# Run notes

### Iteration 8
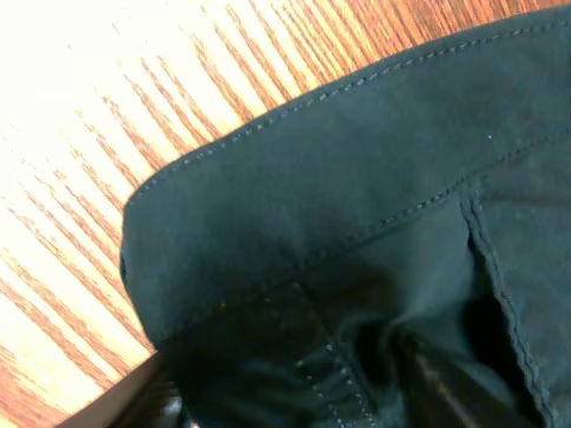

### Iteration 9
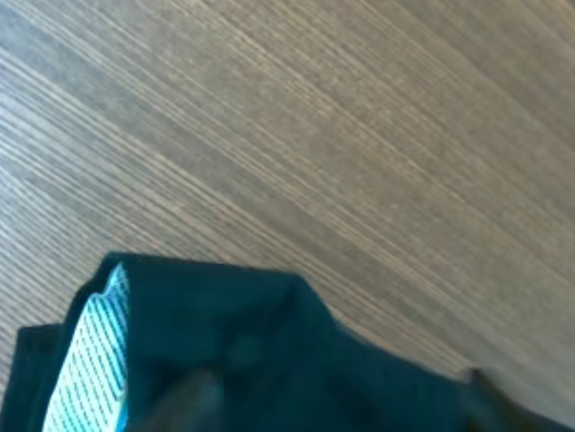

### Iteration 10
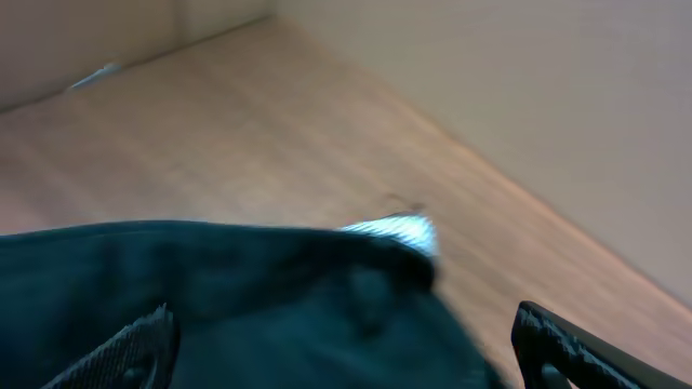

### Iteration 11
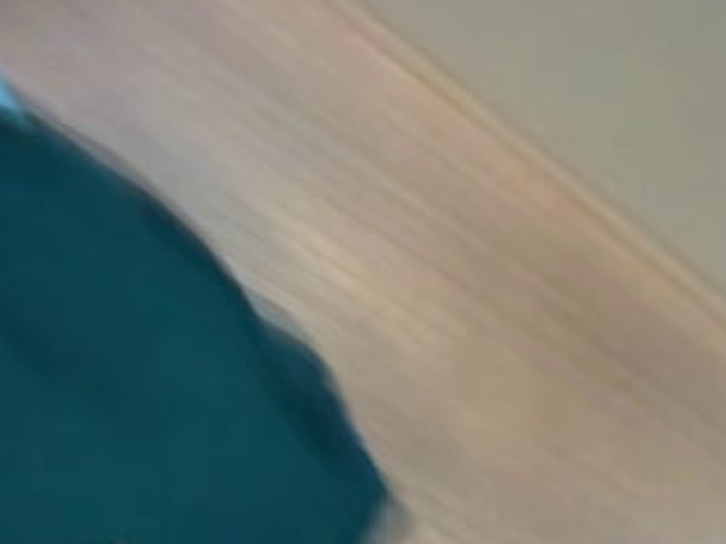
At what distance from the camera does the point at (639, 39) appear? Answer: Around 377 millimetres
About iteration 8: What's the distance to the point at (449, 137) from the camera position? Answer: Around 121 millimetres
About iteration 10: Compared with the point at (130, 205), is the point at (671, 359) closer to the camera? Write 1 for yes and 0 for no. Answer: 0
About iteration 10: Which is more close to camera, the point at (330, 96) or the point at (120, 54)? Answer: The point at (120, 54)
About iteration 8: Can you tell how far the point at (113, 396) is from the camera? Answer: Around 64 millimetres
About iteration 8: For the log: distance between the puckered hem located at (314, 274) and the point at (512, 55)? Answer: Around 92 millimetres
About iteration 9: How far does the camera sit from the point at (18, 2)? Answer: Around 236 millimetres
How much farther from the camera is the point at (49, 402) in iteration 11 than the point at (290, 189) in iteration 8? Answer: 234 millimetres
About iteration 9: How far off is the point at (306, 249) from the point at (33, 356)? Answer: Around 103 millimetres
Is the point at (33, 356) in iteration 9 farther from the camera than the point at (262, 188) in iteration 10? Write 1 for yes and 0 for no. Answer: 0
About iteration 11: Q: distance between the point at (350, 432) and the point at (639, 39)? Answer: Around 252 millimetres
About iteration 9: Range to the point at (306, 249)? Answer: Around 250 millimetres
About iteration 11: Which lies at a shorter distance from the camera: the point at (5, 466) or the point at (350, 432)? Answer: The point at (5, 466)
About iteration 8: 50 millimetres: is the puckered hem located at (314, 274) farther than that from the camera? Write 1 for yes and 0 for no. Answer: 1
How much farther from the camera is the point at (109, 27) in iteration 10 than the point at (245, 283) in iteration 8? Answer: 144 millimetres
